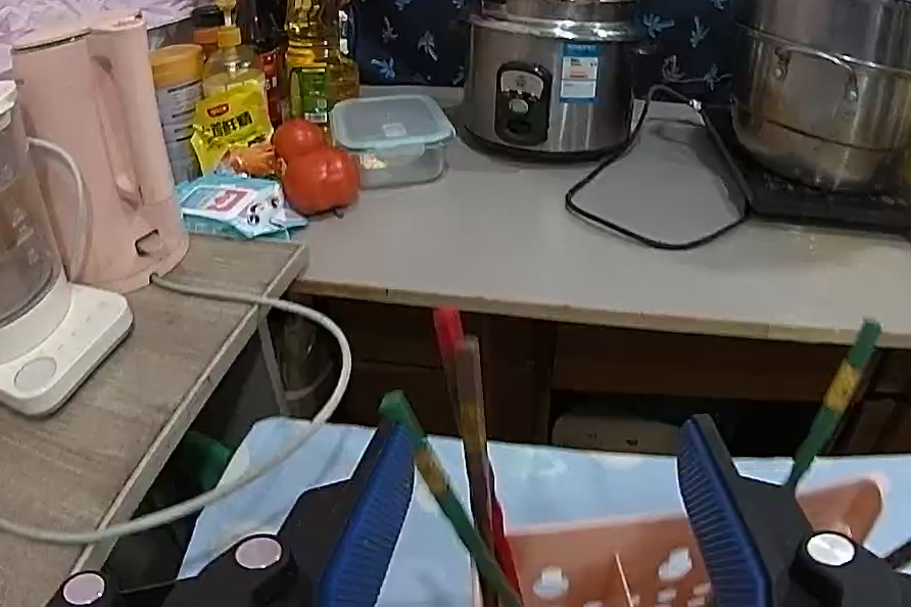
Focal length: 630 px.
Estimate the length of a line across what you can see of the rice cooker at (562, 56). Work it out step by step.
Physical size ~ 21.4 cm
Edges: (470, 49), (632, 63)
Size in pixels = sqrt((632 - 470)**2 + (63 - 49)**2) = 163 px
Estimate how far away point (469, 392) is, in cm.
20.9
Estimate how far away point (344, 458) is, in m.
0.44
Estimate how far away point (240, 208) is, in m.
0.61
